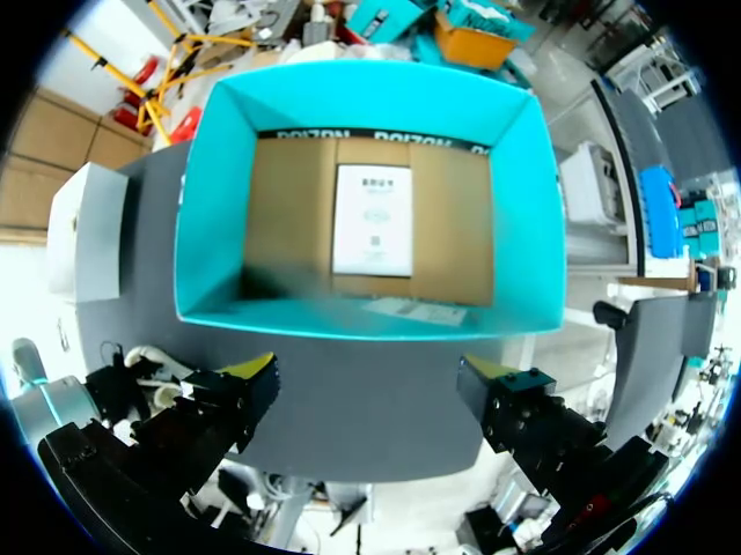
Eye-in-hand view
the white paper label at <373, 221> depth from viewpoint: 34.7 cm
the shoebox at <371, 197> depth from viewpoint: 34.7 cm
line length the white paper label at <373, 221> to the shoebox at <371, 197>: 3.7 cm
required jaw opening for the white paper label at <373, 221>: 11.2 cm
